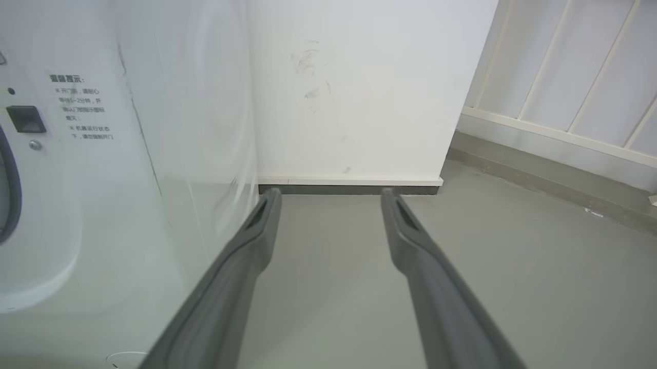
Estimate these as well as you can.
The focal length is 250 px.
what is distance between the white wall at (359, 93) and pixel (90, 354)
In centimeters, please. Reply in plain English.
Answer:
They're about 81.9 centimetres apart.
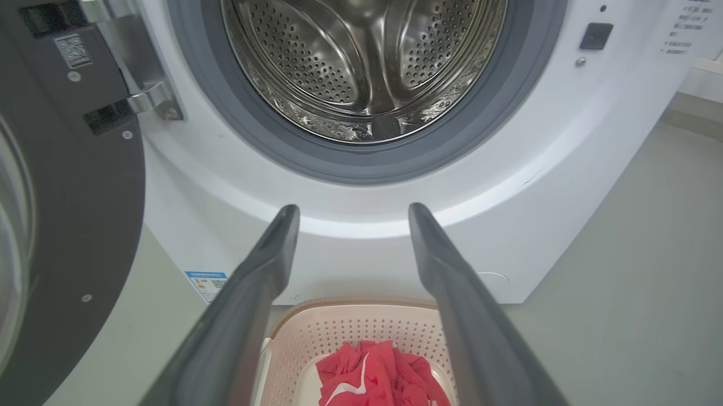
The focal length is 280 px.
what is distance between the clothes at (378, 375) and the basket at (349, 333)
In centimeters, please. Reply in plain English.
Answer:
They're about 11.1 centimetres apart.
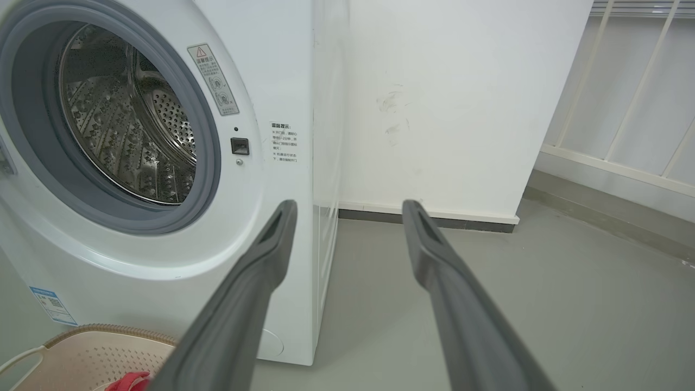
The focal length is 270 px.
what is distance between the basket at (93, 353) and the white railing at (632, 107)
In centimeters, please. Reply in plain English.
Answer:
They're about 188.5 centimetres apart.
